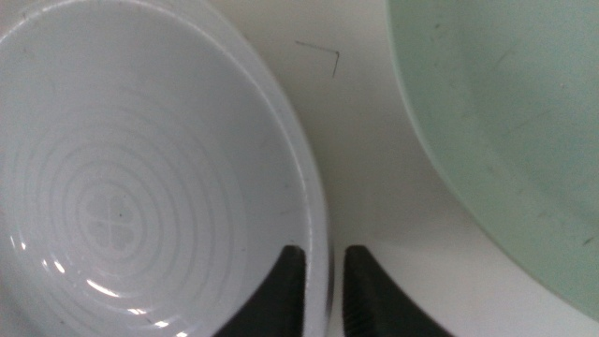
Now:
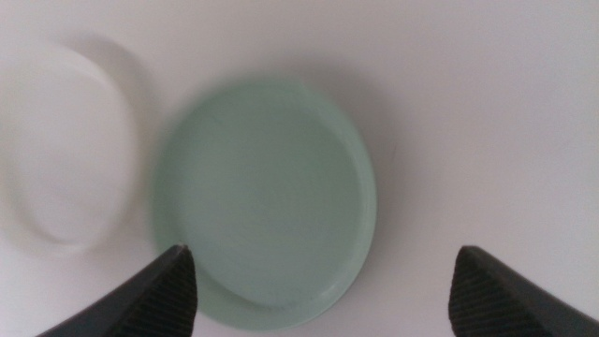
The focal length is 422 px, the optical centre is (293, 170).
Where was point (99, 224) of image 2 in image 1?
out of view
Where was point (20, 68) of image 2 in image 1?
out of view
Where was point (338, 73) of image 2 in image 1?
out of view
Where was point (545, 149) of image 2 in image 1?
out of view
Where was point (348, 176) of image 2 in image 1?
[245, 129]
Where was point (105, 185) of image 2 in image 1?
out of view
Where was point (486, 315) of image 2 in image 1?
on the gripper
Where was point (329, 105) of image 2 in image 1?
out of view
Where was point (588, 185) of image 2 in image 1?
out of view
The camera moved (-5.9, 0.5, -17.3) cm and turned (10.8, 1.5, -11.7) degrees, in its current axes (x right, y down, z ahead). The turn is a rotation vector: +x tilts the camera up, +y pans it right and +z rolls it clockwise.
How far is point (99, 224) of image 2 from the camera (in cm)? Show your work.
In image 1: out of view, so can't triangulate
Depth by eye ≈ 37.3 cm
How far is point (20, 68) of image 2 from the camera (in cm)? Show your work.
In image 1: out of view, so can't triangulate
Depth by eye ≈ 40.9 cm
